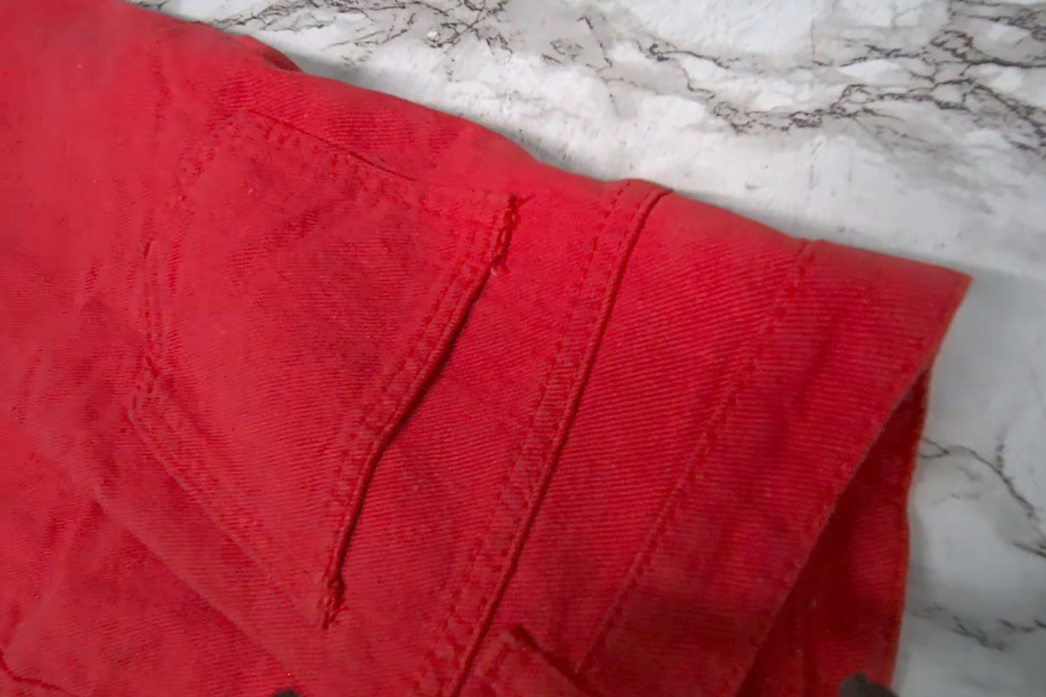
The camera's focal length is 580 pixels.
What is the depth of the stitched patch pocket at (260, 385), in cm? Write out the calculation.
Real size ≈ 11.4 cm
Opposite edges: (204, 509), (365, 160)
Size in pixels = sqrt((365 - 204)^2 + (509 - 160)^2) = 384 px
Distance = focal length * real size / size in pixels = 580 * 11.4 / 384 = 17.2 cm
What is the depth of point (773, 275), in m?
0.132
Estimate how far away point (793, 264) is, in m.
0.132
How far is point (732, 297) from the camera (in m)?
0.135
